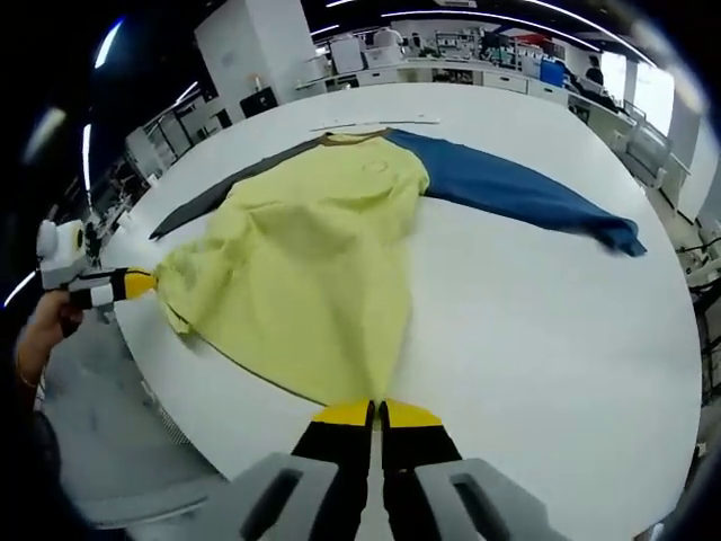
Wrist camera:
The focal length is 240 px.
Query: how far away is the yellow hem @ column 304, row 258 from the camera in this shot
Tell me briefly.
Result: 19.4 centimetres, roughly.
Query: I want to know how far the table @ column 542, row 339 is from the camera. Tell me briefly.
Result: About 13.4 centimetres.
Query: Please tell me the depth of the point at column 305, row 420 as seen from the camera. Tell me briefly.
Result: 13.5 centimetres.
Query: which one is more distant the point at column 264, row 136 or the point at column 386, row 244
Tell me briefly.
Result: I'd go with the point at column 264, row 136.
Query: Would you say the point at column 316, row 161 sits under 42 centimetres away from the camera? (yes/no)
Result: yes
